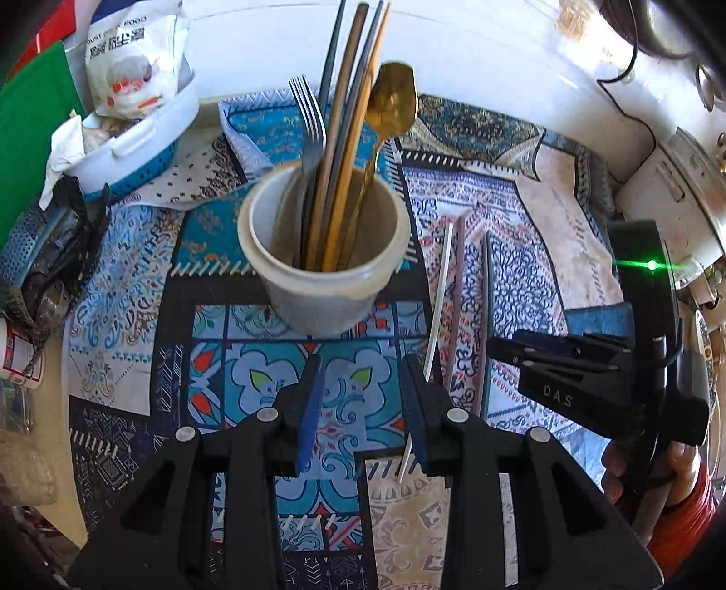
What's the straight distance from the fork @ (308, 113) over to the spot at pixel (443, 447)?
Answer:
6.6 in
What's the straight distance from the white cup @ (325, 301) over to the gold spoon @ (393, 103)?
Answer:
4.6 in
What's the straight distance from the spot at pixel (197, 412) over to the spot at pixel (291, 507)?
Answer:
3.8 in
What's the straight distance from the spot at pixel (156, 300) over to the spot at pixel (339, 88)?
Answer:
8.6 in
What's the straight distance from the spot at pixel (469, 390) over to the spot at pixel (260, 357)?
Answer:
6.5 in
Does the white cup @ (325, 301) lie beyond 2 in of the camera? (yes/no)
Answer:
Yes
